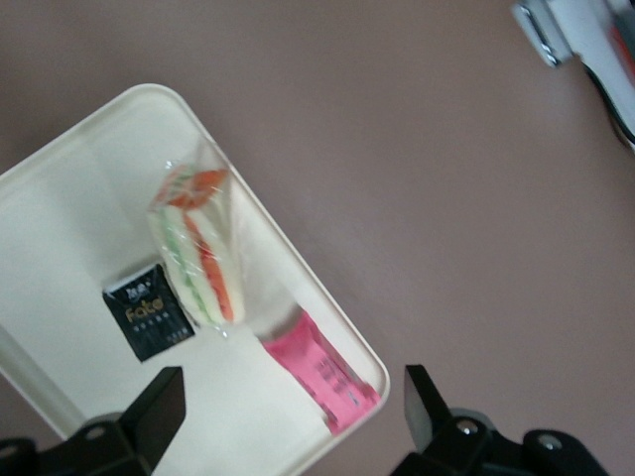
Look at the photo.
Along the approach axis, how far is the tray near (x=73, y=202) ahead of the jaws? Something like 19.5 cm.
